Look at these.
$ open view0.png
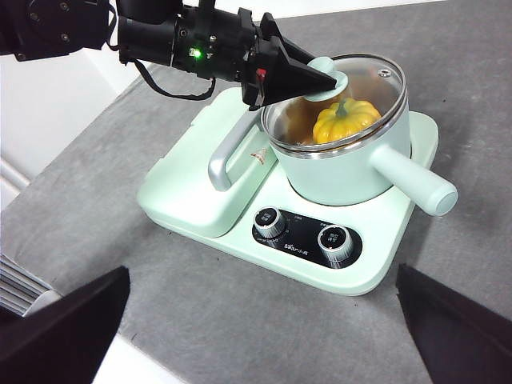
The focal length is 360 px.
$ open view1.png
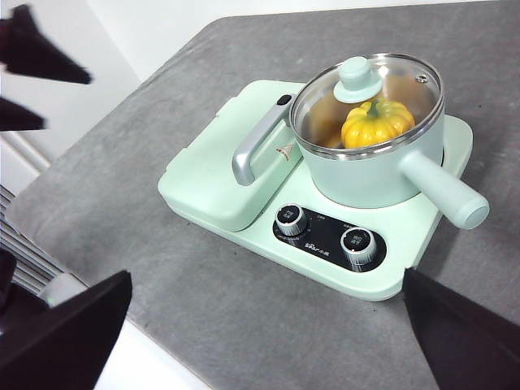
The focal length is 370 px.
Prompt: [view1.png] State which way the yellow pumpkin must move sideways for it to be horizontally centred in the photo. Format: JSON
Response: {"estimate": "left"}

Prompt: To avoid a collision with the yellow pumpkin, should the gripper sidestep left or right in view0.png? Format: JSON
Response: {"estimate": "left"}

